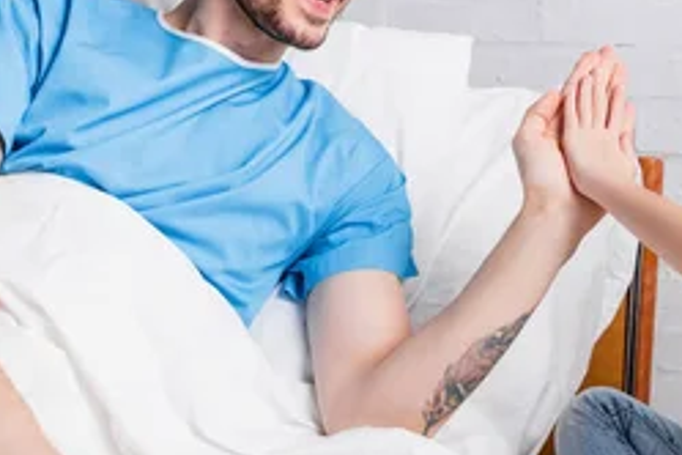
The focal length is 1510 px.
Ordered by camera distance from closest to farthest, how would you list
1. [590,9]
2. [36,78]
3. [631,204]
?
1. [631,204]
2. [36,78]
3. [590,9]

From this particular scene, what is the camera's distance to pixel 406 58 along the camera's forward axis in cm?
190

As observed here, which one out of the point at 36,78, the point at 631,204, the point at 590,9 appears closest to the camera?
the point at 631,204

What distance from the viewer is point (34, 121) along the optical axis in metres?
1.58

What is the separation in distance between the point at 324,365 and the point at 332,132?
0.28 m

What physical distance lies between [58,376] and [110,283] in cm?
9

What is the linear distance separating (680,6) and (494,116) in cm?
42

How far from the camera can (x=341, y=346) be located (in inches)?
60.8

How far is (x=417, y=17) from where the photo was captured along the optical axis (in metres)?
2.26

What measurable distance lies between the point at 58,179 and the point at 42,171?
9 cm

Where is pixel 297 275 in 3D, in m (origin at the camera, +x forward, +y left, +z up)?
(1.66, 0.05, -0.05)

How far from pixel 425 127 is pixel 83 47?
0.45m

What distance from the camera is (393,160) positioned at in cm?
175

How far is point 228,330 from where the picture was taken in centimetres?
145

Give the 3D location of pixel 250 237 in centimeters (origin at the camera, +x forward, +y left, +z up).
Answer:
(159, 9, -1)

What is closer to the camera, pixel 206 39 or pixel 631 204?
pixel 631 204

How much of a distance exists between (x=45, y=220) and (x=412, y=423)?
1.28 feet

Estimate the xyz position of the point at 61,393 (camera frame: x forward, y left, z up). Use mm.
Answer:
(1341, 240, -142)

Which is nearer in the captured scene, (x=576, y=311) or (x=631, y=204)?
(x=631, y=204)

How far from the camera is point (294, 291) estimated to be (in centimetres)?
166

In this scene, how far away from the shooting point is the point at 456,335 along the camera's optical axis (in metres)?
1.45

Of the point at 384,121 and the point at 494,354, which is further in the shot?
the point at 384,121

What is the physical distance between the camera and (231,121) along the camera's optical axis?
163cm
